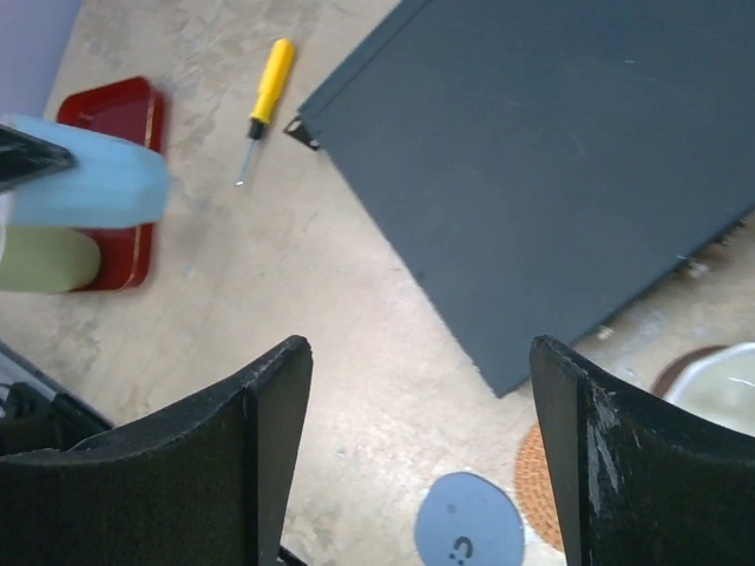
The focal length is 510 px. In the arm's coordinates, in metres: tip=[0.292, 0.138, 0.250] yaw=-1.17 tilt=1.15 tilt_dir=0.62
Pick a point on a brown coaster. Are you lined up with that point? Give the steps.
Brown coaster: pixel (532, 484)
Spot straight below the gripper: (564, 374)
Offset right in the picture ~ -0.025 m
Offset up in the picture ~ -0.075 m
Picture right, in the arm's axes = (cos(yaw), sin(yaw)) = (cos(-1.17), sin(-1.17)) = (0.390, -0.921)
Picture up, in the arm's axes = (-sin(yaw), cos(yaw)) = (0.921, 0.390)
Move = offset right * picture right + offset up * picture up = -0.025 * (0.390, -0.921) + (-0.075) * (0.921, 0.390) = (-0.079, -0.006) m
Target = tip + move = (0.292, 0.138) + (-0.079, -0.006) = (0.213, 0.132) m
Distance to move = sqrt((-0.079)**2 + (-0.006)**2) = 0.079 m
Lined up (within 0.02 m)? 0.079 >= 0.02, so no
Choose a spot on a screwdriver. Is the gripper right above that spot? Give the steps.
Screwdriver: pixel (282, 52)
Spot straight below the gripper: (564, 374)
Offset right in the picture ~ -0.239 m
Offset up in the picture ~ 0.302 m
Picture right, in the arm's axes = (cos(yaw), sin(yaw)) = (cos(-1.17), sin(-1.17)) = (0.390, -0.921)
Picture up, in the arm's axes = (-sin(yaw), cos(yaw)) = (0.921, 0.390)
Move = offset right * picture right + offset up * picture up = -0.239 * (0.390, -0.921) + 0.302 * (0.921, 0.390) = (0.185, 0.338) m
Target = tip + move = (0.292, 0.138) + (0.185, 0.338) = (0.477, 0.476) m
Distance to move = sqrt(0.185**2 + 0.338**2) = 0.385 m
Lined up (within 0.02 m)? 0.385 >= 0.02, so no
